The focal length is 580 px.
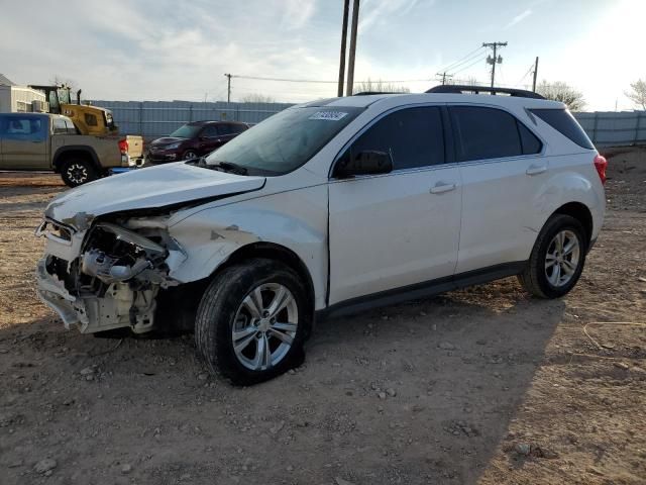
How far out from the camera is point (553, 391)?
366 cm

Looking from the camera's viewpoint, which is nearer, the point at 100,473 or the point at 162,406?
the point at 100,473

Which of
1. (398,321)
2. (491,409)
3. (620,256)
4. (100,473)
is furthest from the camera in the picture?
(620,256)

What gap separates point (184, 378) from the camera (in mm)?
3795

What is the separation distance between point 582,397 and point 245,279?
7.18 ft

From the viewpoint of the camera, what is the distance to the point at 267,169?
3.99 meters

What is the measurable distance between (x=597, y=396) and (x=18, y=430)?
336 cm

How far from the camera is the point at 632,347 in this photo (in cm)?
438

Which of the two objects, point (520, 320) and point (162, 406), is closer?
point (162, 406)

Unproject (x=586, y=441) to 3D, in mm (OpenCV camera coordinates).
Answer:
(1404, 1055, 3102)

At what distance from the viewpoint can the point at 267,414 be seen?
11.0 ft

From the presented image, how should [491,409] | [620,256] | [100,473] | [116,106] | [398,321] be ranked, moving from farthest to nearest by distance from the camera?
[116,106] > [620,256] > [398,321] > [491,409] > [100,473]

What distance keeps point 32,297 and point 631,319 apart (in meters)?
5.21

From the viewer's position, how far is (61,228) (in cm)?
378

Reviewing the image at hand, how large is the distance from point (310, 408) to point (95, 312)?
1.38m

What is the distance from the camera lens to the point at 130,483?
273 centimetres

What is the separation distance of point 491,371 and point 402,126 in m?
1.87

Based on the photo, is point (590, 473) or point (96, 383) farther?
point (96, 383)

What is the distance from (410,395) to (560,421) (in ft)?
2.83

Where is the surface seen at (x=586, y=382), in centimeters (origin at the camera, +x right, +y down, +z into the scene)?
(171, 91, 379)

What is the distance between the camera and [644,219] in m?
10.5

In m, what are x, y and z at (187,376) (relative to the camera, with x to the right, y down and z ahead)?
(-0.89, 0.88, 3.82)

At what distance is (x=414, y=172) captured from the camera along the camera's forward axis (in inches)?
170
